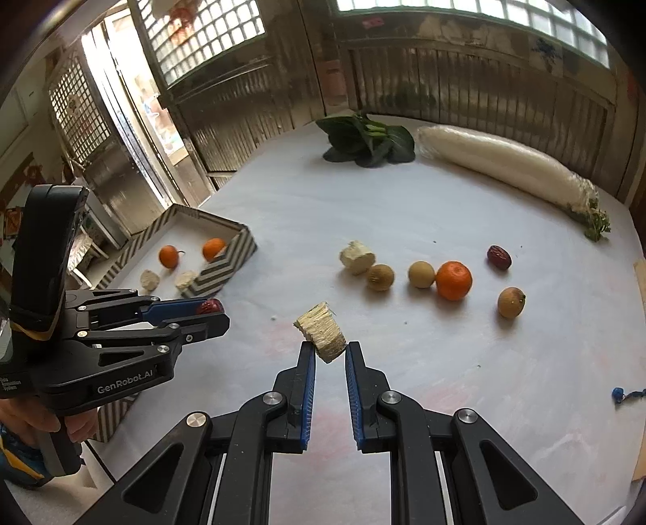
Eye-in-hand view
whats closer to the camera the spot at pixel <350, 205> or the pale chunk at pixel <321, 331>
Of the spot at pixel <350, 205> and the pale chunk at pixel <321, 331>, the camera is closer to the pale chunk at pixel <321, 331>.
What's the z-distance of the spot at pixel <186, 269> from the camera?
Relative to the camera, the spot at pixel <186, 269> sits at a depth of 11.8in.
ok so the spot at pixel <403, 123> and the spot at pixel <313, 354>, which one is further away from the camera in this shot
Depth comparison of the spot at pixel <403, 123> and the spot at pixel <313, 354>: the farther is the spot at pixel <403, 123>.
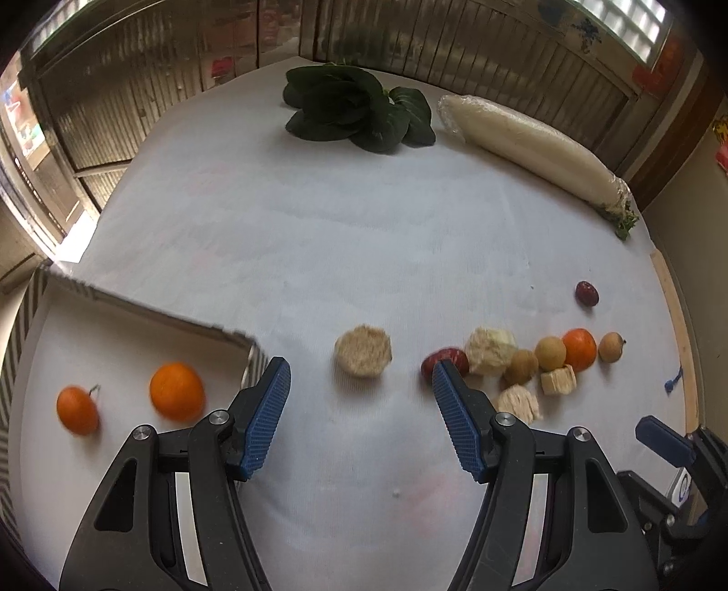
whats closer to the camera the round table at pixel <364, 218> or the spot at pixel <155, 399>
Of the round table at pixel <364, 218> and the spot at pixel <155, 399>, the camera is closer to the spot at pixel <155, 399>.
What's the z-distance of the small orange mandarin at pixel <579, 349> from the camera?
Relative to the camera, the small orange mandarin at pixel <579, 349> sits at a depth of 6.0in.
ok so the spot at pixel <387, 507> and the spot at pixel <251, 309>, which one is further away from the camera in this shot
Depth comparison of the spot at pixel <387, 507> and the spot at pixel <251, 309>: the farther is the spot at pixel <251, 309>.
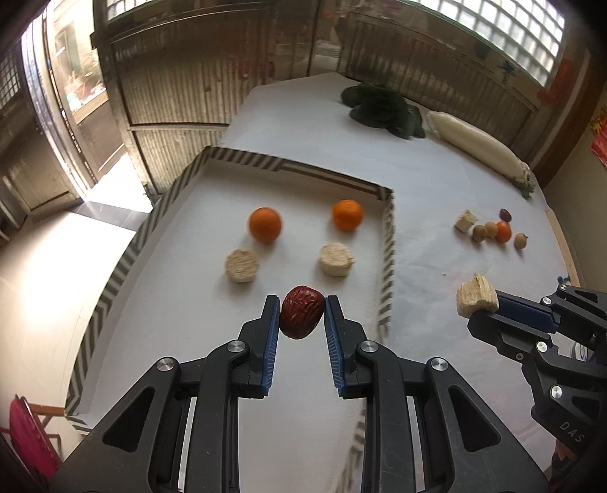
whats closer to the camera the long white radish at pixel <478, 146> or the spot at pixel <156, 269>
Of the long white radish at pixel <478, 146> and the spot at pixel <156, 269>, the camera is closer to the spot at pixel <156, 269>.
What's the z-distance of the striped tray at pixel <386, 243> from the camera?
Relative to the camera, the striped tray at pixel <386, 243> sits at a depth of 8.6in.
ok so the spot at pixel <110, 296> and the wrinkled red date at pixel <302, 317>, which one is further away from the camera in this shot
Depth comparison of the spot at pixel <110, 296> and the wrinkled red date at pixel <302, 317>: the farther is the spot at pixel <110, 296>.
